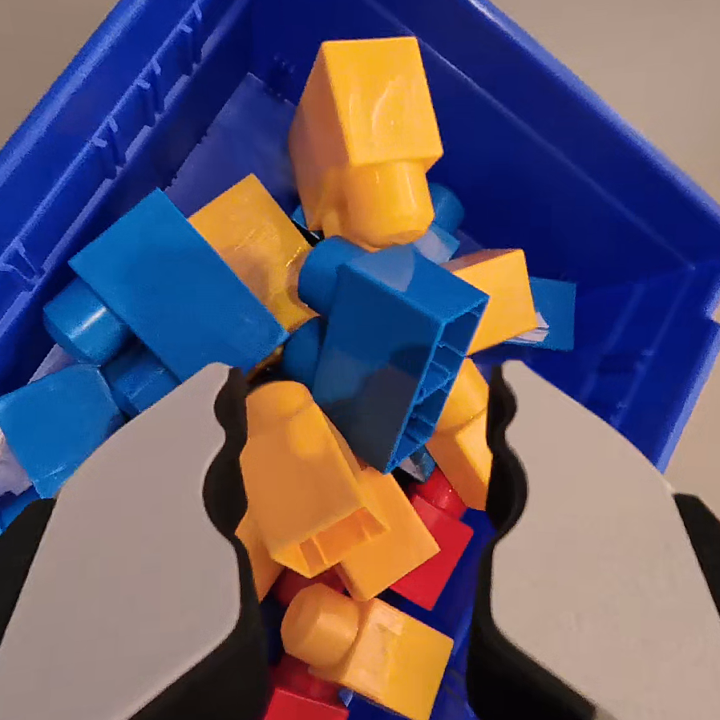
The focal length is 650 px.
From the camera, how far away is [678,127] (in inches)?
14.19

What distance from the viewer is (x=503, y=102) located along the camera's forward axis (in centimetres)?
23.8

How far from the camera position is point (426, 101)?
20.8 centimetres

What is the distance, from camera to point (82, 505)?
0.297 feet

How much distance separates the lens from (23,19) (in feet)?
0.90

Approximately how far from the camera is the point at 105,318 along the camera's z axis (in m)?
0.22

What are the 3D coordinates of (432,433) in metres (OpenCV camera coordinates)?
(0.026, 0.027, 0.222)

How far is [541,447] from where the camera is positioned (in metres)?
0.10

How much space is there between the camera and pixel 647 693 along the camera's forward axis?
0.207ft

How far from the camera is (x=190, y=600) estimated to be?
7.5 centimetres
